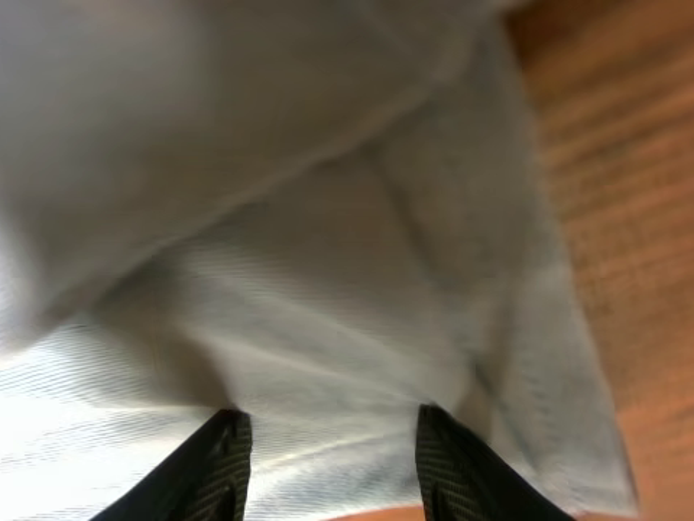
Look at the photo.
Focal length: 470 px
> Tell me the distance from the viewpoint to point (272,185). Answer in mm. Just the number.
60
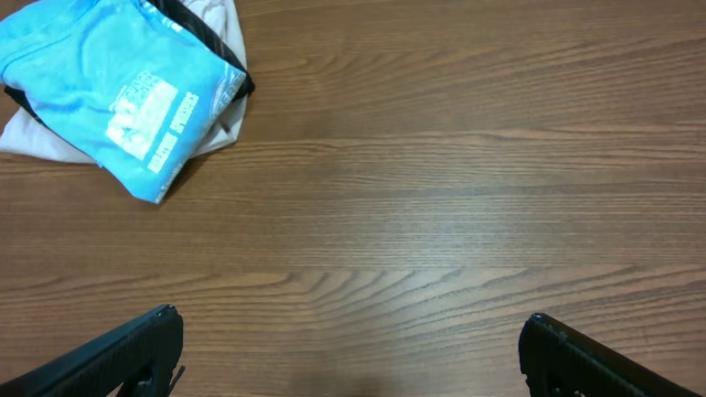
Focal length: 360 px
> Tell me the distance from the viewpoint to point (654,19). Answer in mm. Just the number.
454
